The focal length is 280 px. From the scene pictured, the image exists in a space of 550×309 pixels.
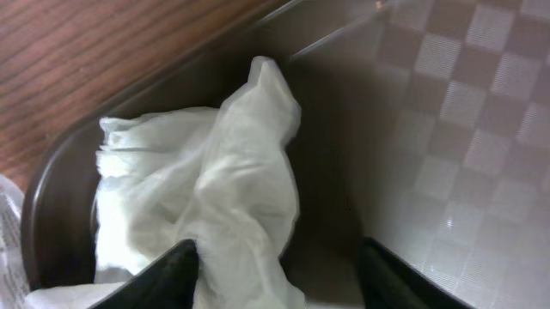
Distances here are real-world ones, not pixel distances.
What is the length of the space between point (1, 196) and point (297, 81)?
0.369 ft

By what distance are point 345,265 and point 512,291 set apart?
0.06m

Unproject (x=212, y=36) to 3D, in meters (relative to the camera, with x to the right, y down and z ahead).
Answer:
(-0.023, -0.043, 0.101)

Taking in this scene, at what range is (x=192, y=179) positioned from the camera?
0.09 metres

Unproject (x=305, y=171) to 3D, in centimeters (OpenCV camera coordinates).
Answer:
(1.0, 0.6, 9.8)

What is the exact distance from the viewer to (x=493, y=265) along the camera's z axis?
92mm

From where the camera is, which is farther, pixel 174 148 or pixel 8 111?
pixel 8 111

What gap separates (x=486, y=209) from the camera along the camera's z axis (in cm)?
9.1

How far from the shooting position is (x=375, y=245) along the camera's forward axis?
0.08 metres

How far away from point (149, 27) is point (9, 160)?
3.14 inches

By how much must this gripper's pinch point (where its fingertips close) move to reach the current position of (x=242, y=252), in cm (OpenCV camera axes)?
(-0.9, -0.5, -1.4)

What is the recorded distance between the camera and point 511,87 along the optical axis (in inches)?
3.48

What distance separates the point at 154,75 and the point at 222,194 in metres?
0.05

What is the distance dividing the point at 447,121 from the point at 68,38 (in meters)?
0.14

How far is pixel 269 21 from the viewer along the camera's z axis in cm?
9.6

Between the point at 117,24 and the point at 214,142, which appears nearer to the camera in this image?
the point at 214,142

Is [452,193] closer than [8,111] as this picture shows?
Yes

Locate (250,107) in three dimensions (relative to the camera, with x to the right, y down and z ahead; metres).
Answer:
(-0.008, -0.014, 0.080)

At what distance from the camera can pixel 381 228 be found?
96mm

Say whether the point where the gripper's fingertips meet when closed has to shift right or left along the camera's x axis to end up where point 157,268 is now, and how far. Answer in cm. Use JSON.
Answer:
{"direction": "left", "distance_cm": 3.0}

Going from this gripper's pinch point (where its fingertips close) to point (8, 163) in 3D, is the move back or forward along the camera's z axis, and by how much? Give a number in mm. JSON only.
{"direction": "forward", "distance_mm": 18}

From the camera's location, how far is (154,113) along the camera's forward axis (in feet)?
0.31

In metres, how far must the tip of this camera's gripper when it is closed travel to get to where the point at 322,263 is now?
0.02

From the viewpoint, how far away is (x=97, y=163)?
0.09 meters

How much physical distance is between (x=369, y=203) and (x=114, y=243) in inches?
3.41
